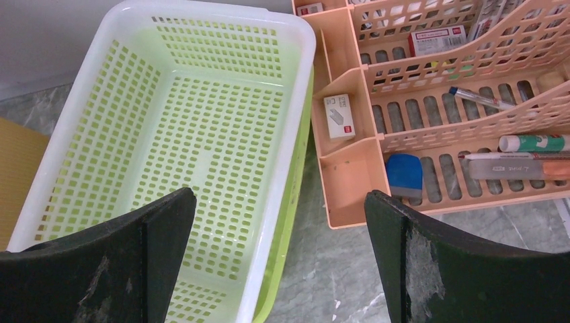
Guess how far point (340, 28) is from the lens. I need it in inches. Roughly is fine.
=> Approximately 14 in.
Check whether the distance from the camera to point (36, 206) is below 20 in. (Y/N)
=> Y.
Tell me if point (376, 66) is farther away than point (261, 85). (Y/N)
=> N.
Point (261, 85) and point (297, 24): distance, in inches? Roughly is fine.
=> Approximately 5 in.
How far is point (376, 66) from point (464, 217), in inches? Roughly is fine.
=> Approximately 8 in.
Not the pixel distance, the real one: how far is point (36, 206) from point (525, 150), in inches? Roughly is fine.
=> Approximately 22 in.
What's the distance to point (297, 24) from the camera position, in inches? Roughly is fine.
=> Approximately 12 in.
